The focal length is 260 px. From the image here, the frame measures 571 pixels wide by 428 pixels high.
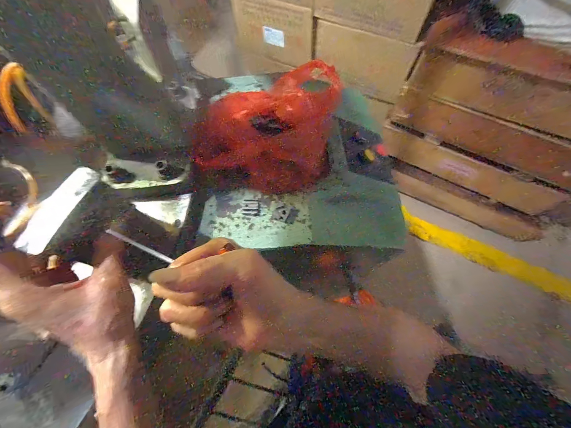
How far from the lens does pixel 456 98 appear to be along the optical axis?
1141 mm

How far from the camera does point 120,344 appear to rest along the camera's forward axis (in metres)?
0.236

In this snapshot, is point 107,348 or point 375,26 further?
point 375,26

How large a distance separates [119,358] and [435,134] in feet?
4.889

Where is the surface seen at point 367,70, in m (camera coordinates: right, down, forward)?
(0.398, -0.696, 1.238)

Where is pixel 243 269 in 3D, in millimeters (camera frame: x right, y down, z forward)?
(-32, 42, 193)

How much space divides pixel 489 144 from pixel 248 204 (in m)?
1.175

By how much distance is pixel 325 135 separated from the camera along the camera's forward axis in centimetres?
42.9

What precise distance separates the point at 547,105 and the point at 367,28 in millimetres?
727

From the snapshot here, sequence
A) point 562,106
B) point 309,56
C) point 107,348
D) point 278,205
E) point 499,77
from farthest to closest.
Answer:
1. point 309,56
2. point 499,77
3. point 562,106
4. point 278,205
5. point 107,348

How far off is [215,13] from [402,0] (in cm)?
153.9

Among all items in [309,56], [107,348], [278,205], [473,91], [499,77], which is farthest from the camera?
[309,56]

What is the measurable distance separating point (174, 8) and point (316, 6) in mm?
1438

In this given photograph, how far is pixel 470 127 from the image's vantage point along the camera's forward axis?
1128 millimetres

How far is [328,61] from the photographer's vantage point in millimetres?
1271

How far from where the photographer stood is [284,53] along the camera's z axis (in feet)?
4.528

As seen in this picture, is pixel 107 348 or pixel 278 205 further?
pixel 278 205

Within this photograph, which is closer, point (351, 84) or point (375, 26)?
point (375, 26)

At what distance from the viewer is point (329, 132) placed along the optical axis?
429 mm

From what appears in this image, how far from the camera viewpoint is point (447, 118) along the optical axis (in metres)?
1.211

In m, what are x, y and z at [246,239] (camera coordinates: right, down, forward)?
(-0.055, 0.036, 0.363)

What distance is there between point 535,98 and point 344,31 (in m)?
0.780

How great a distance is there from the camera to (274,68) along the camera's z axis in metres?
1.471
